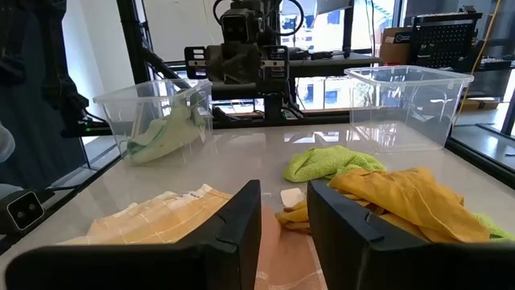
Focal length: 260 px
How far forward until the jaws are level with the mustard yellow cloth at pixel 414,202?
Roughly 13.5 cm.

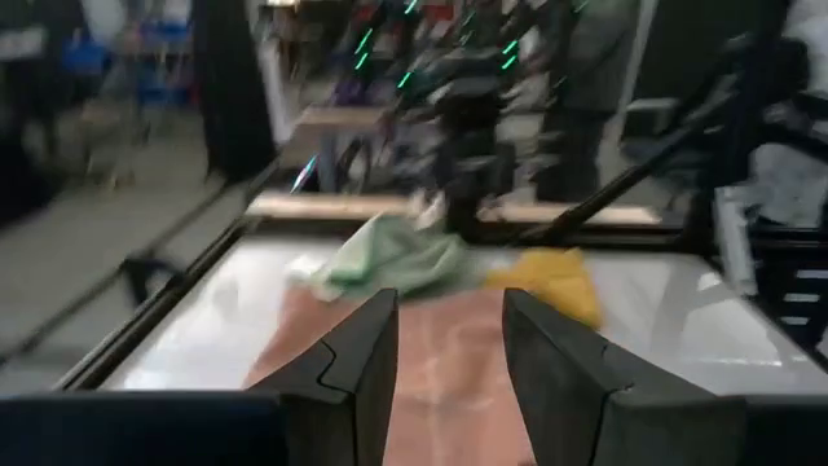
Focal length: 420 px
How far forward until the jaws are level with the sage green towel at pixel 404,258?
Roughly 38.5 cm.

